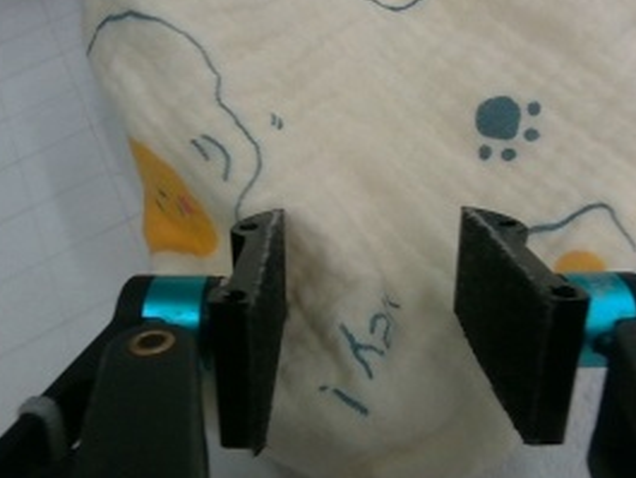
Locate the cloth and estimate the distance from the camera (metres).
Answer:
(387, 102), 0.135 metres

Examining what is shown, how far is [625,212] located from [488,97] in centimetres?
4.4

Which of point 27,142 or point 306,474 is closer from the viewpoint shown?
point 306,474

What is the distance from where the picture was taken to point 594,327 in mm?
72

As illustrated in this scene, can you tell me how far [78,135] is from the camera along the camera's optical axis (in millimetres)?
160

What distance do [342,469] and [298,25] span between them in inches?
4.43

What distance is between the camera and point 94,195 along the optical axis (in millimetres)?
148

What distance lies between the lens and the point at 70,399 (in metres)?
0.07

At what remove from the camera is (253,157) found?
12.3cm

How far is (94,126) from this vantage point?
0.527 feet

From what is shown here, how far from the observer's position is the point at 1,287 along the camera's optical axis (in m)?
0.14

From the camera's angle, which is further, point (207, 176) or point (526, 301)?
point (207, 176)

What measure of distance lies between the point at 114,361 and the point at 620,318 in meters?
0.07

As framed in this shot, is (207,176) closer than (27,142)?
Yes

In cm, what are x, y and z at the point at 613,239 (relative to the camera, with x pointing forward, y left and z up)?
(10.4, -5.9, 0.0)

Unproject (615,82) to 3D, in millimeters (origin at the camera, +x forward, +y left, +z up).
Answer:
(126, -73, 38)

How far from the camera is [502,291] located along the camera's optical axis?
0.258 feet
